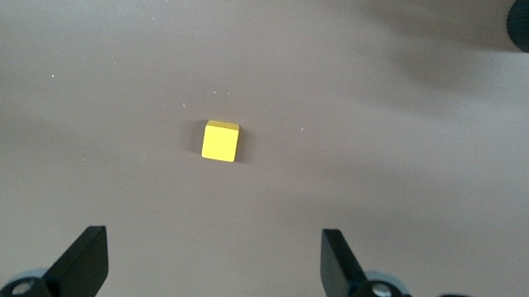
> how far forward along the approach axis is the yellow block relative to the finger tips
That'd be 15.4 inches.
